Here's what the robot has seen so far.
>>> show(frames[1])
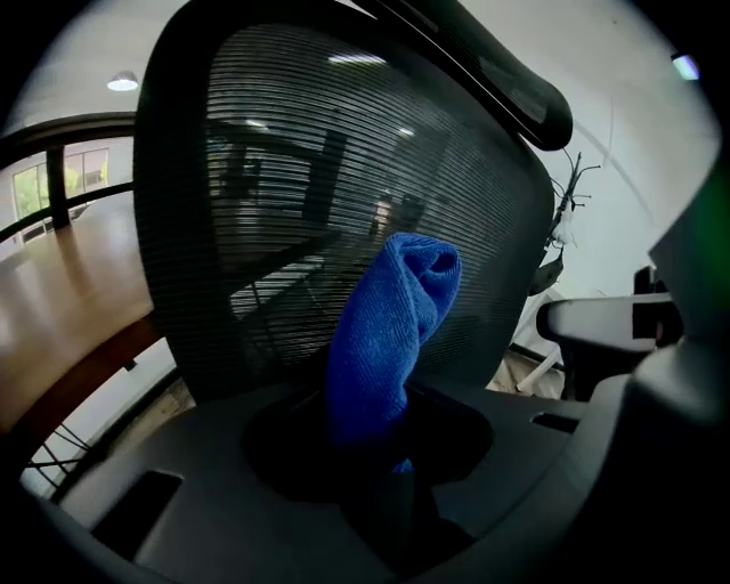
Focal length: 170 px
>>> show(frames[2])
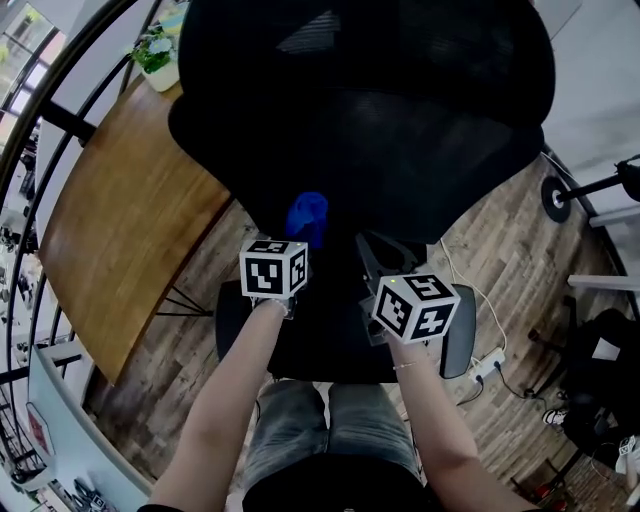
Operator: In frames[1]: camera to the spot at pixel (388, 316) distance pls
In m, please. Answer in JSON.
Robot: {"answer_m": 0.074}
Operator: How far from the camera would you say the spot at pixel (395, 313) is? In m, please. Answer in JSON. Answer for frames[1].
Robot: {"answer_m": 0.074}
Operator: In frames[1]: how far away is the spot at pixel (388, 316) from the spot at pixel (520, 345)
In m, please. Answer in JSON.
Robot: {"answer_m": 2.129}
